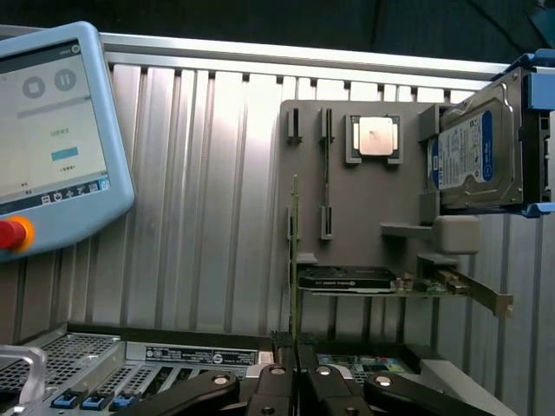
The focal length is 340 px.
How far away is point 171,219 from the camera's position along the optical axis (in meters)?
0.392

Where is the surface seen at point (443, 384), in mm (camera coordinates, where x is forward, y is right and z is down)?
(292, 144, 149)

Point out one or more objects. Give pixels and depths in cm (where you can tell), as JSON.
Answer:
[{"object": "grey holder", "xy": [364, 198], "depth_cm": 38.6}, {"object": "processor", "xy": [375, 137], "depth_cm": 37.5}, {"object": "ram", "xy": [295, 261]}, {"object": "teach pendant", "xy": [52, 130], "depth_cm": 35.7}, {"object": "graphics card", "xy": [347, 278], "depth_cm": 31.2}, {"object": "hard drive", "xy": [473, 151], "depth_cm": 29.6}]

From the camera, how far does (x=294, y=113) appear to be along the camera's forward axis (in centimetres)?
37.3

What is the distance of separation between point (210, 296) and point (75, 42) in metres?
0.311

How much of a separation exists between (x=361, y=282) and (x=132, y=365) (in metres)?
0.251

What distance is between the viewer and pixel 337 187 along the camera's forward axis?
385mm

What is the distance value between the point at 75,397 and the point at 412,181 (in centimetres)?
37.5

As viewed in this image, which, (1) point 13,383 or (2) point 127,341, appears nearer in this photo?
(1) point 13,383

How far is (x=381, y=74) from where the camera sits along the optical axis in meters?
0.402

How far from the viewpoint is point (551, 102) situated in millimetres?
240

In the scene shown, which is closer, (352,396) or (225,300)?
(352,396)

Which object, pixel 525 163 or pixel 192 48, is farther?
pixel 192 48

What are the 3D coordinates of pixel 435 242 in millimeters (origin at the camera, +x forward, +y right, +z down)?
(258, 121, 23)

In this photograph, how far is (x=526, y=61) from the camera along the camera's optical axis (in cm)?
24.3

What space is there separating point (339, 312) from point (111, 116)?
330 millimetres

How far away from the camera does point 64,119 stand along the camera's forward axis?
357 mm

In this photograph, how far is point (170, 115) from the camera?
15.59 inches
